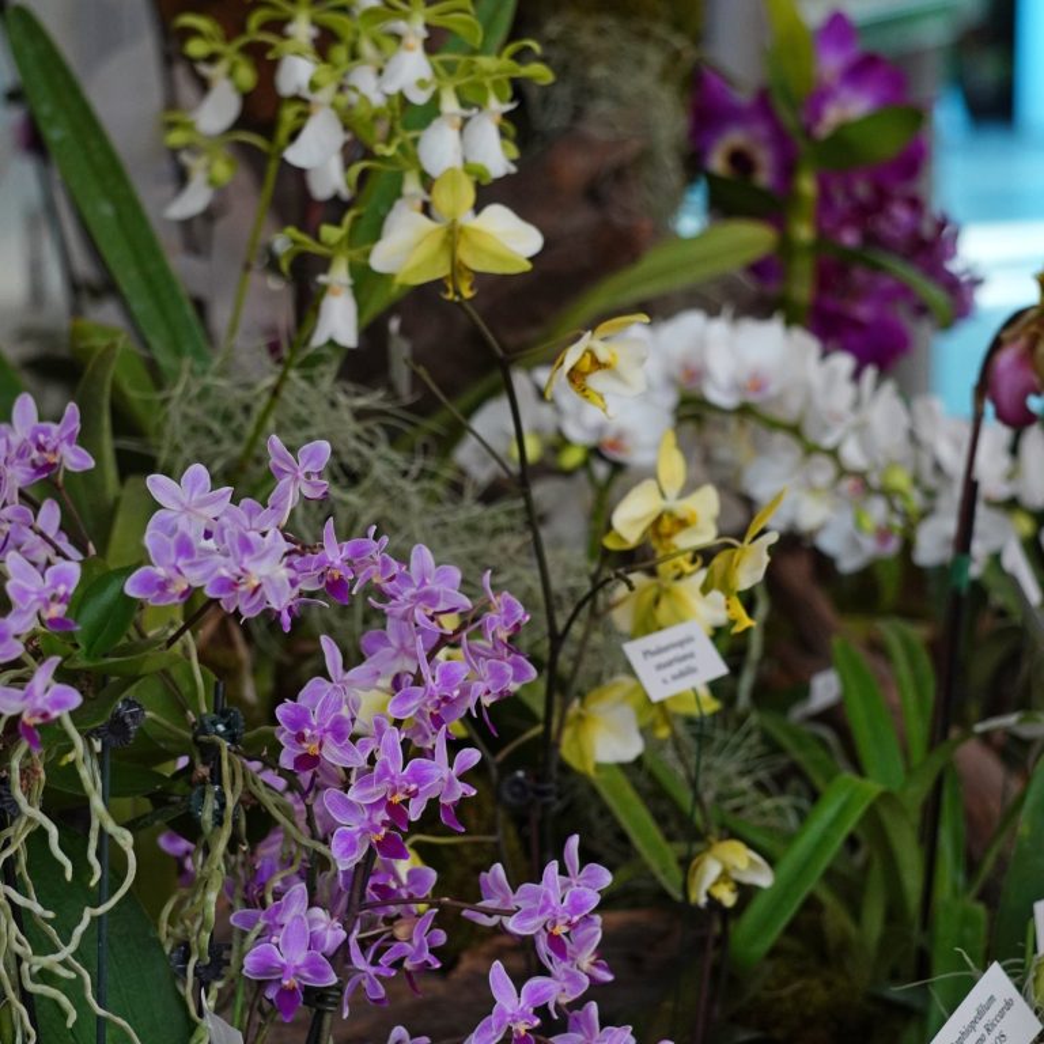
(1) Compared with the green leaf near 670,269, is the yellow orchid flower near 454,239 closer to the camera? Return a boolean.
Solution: true
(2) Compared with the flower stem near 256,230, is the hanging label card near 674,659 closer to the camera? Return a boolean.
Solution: true
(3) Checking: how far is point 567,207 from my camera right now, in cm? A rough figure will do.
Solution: 137
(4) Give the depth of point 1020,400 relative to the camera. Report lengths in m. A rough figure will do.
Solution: 0.95
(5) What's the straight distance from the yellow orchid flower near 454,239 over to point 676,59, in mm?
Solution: 799
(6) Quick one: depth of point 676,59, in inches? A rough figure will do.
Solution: 62
